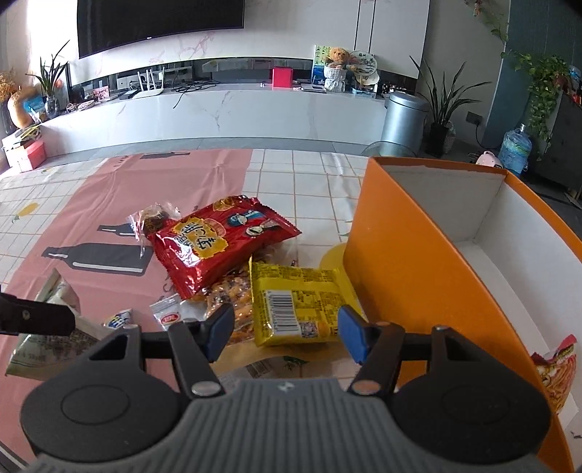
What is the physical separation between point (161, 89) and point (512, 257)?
187.1cm

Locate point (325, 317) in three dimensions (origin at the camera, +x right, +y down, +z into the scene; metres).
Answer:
(0.026, 0.049, 0.180)

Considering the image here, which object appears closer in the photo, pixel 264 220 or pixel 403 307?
pixel 403 307

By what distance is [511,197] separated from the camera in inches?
9.51

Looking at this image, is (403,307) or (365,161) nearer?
(403,307)

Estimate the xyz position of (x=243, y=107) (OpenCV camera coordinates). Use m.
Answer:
(-0.249, -0.797, 1.428)

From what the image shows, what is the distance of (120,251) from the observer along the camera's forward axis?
261 millimetres

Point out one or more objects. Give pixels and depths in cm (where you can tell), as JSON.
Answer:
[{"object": "red-and-orange chip bag", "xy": [557, 368]}, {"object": "yellow packet", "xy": [297, 304], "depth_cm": 17.9}, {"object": "red packet", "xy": [218, 242], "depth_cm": 22.2}, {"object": "orange box", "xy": [411, 277], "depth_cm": 16.1}]

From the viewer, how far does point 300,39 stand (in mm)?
1341

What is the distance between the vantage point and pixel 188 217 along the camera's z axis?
25.0 centimetres

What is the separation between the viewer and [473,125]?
1.681 metres

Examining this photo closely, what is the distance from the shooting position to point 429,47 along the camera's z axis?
1.305m

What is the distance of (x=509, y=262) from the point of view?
0.844 ft

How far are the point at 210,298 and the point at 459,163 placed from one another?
25.7cm

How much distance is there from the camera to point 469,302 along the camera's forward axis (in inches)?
4.42

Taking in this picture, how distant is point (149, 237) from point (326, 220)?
199 millimetres

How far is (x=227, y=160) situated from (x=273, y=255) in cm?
24.0

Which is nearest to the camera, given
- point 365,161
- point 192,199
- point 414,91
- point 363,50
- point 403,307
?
point 403,307
